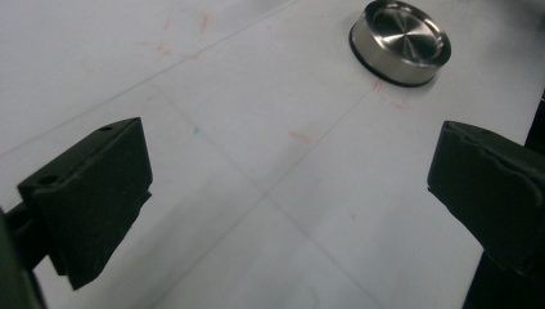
(1) Estimate the distance from the camera to the spot at column 293, row 243. (in centimetres)
Solution: 13.2
(2) Estimate the distance that separates the metal lid @ column 400, row 41 and the spot at column 293, row 243. (in centimetres)
Solution: 16.6
(3) Compare the spot at column 153, row 164 with the spot at column 405, row 119: which one is closer to the camera?
Solution: spot at column 153, row 164
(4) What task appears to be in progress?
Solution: Possibly reaching for an object
(5) distance camera the metal lid @ column 400, row 41
(in centimetres)
Solution: 20.3
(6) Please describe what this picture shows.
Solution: The picture shows a gripper with two dark jaws open above a pale, marked surface, with a round metallic object near the upper right.
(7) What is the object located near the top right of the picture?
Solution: A round, silver metallic lid or shallow dish
